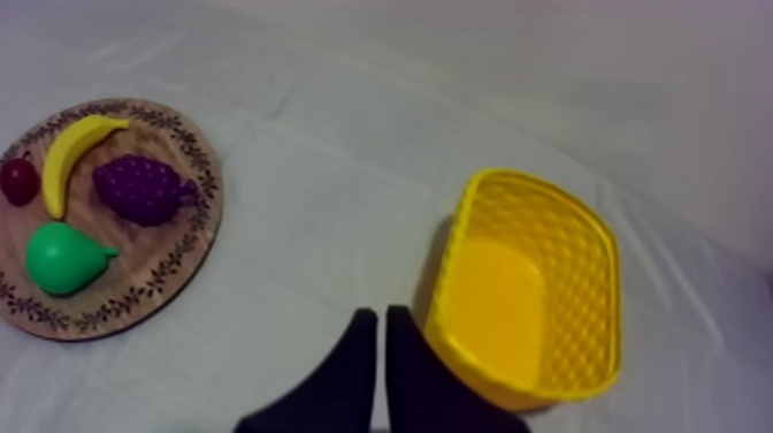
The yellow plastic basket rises 10.5 centimeters from the work surface.
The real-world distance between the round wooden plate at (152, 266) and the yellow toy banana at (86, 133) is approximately 18.2 centimeters.
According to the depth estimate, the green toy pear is 29.8 centimeters from the camera.
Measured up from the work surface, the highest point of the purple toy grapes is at 4.8 centimeters.
